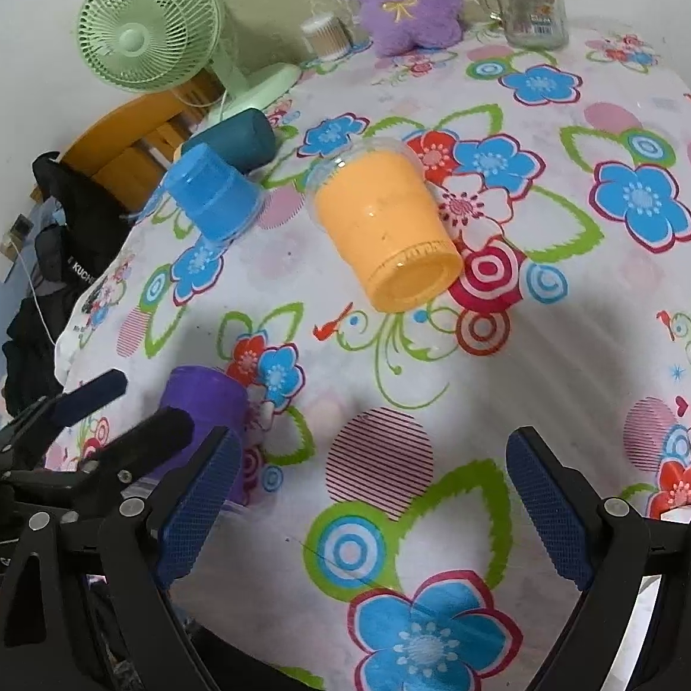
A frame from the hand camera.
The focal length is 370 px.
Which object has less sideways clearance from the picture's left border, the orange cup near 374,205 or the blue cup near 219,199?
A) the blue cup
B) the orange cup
A) the blue cup

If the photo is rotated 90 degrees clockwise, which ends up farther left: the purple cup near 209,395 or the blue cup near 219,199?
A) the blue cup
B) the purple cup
B) the purple cup

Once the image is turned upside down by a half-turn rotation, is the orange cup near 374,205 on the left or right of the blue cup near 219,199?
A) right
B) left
B) left

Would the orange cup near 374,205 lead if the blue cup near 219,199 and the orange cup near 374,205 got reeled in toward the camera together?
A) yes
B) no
A) yes

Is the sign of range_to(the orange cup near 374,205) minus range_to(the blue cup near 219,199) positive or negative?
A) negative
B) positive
A) negative

